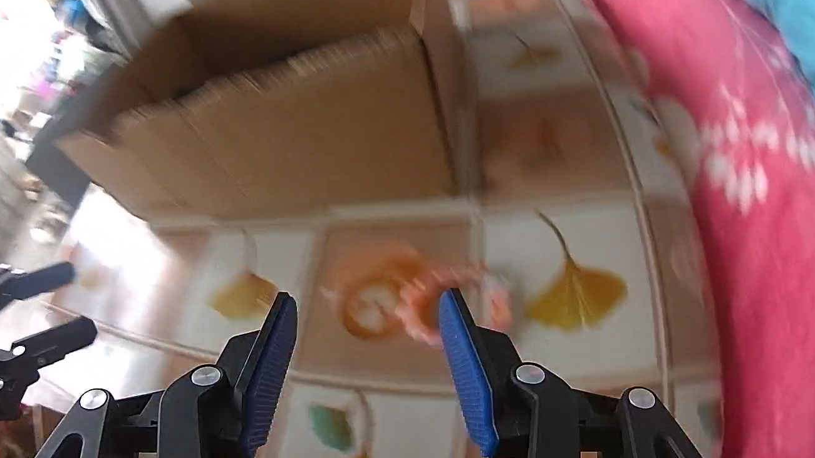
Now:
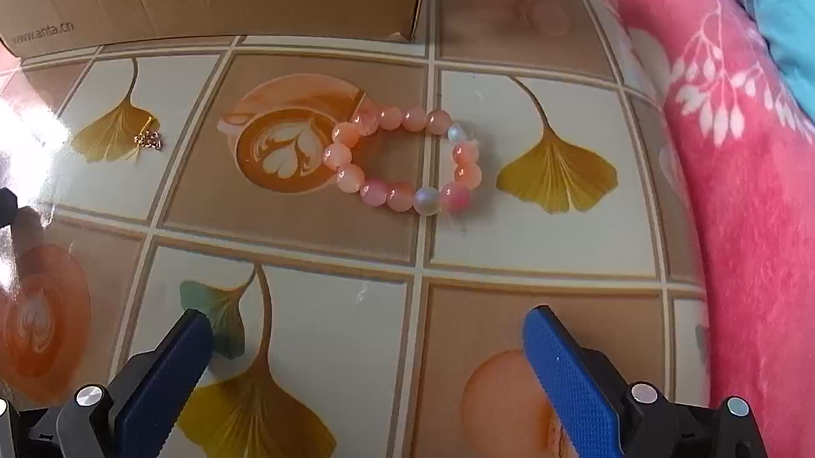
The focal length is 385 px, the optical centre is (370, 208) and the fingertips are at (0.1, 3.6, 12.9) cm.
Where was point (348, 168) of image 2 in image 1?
[415, 319]
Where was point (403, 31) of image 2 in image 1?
[447, 190]
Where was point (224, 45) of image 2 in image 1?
[313, 216]
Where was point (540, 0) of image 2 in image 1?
[564, 118]
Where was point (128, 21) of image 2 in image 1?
[233, 203]
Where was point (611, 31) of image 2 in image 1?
[632, 128]
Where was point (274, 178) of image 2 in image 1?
[365, 330]
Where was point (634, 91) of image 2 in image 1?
[651, 191]
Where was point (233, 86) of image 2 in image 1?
[328, 257]
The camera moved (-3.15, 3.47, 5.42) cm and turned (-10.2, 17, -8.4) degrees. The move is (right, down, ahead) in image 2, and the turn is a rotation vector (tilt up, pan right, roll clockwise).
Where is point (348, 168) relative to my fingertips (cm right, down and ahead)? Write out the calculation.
In image 1: (415, 319)
Lens distortion: too large to triangulate
Depth ≈ 12.9 cm
Right of the camera = (x - centre x) · depth / focal length = (348 - 370) · 12.9 / 385 = -0.7 cm
Down from the camera = (y - centre y) · depth / focal length = (168 - 208) · 12.9 / 385 = -1.3 cm
From the fingertips = (right, down, depth) - fingertips = (-0.7, -1.3, 12.9) - (0.1, 3.6, 12.9) = (-0.8, -4.9, 0.0) cm
Between the fingers? no
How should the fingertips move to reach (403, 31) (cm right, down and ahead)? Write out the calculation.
In image 1: (447, 190)
Lens distortion: too large to triangulate
Depth ≈ 16.3 cm
Right of the camera ≈ 1.5 cm
Down from the camera ≈ -8.1 cm
From the fingertips = (right, down, depth) - fingertips = (1.5, -8.1, 16.3) - (0.1, 3.6, 12.9) = (1.4, -11.7, 3.4) cm
Between the fingers? no
